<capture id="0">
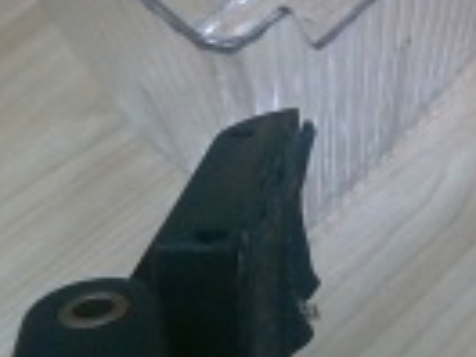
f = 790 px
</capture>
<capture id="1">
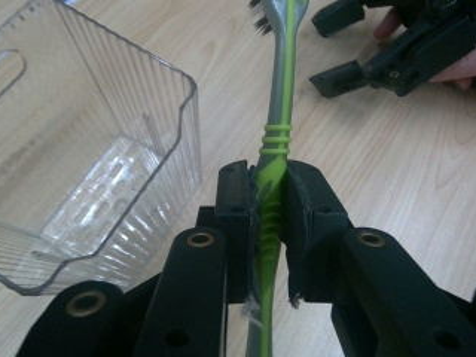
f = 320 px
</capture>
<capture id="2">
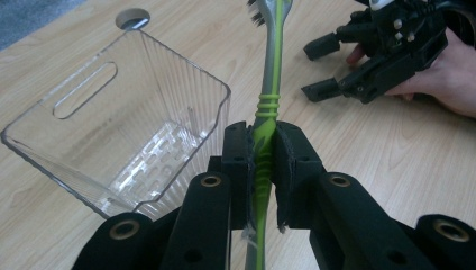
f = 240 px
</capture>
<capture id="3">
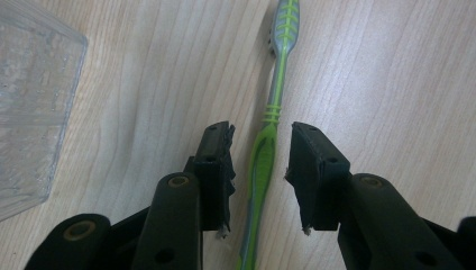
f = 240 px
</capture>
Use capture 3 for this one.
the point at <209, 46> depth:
13 centimeters
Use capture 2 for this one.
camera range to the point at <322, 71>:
32 centimeters
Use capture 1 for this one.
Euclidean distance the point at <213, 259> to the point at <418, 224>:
22 centimeters
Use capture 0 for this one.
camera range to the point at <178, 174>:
25 centimeters
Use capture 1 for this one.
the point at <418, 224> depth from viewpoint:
23 centimeters
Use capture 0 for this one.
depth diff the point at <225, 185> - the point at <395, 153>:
-15 centimeters
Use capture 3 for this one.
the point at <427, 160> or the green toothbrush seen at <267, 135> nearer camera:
The green toothbrush seen at <267, 135>
